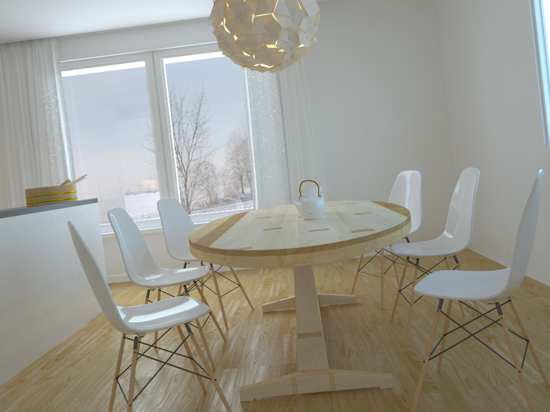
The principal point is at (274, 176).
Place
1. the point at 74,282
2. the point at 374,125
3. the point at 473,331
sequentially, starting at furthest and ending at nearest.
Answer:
the point at 374,125 > the point at 74,282 > the point at 473,331

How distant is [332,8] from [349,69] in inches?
26.3

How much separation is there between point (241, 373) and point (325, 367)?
1.67ft

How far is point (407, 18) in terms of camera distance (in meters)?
4.99

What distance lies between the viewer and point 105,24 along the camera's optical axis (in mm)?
4871

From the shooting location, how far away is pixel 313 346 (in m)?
2.13

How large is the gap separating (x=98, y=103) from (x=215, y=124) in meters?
1.33

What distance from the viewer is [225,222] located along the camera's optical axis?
2925mm

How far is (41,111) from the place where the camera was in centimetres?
511

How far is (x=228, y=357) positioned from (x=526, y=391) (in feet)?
5.05

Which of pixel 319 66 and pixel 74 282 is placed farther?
pixel 319 66

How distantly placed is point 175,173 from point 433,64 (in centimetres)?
299

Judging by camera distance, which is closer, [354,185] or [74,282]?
[74,282]

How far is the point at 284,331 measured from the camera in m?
2.98

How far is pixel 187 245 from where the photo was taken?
355cm

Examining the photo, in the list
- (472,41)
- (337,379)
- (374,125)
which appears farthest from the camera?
(374,125)

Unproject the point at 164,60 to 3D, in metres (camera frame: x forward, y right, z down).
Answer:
(5.21, -1.22, -1.26)

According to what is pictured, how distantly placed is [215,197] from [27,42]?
264 cm

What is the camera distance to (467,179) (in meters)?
2.74

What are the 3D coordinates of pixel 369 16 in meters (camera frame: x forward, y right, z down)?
(5.01, 1.00, -1.68)

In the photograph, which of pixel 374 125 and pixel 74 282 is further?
pixel 374 125

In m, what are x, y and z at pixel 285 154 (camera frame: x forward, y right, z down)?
(4.97, 0.11, -0.23)

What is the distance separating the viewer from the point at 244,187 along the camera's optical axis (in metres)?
5.19
